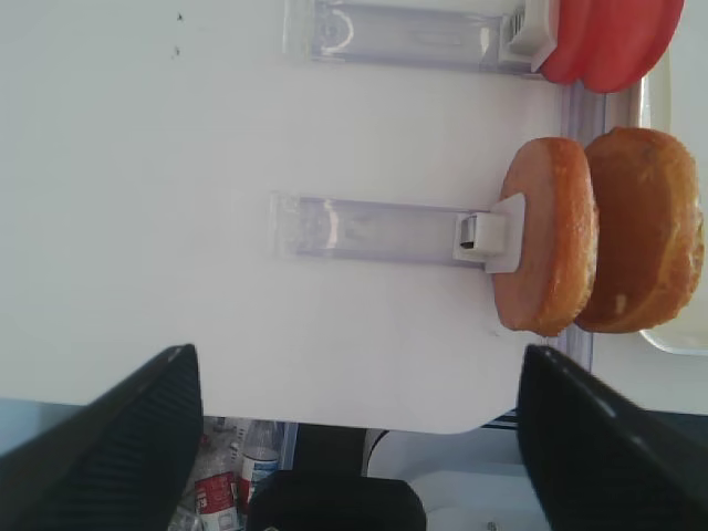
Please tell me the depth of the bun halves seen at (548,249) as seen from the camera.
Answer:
0.224 metres
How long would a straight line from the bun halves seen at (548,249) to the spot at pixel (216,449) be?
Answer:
0.228 metres
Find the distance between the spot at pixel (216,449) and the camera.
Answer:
0.327 metres
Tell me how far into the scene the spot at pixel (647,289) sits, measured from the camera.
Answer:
0.228 metres
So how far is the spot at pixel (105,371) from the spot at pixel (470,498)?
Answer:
0.373 metres
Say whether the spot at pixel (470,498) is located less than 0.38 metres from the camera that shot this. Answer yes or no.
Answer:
No
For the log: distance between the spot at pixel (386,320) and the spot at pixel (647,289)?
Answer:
0.137 metres
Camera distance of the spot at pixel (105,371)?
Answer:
0.309 metres
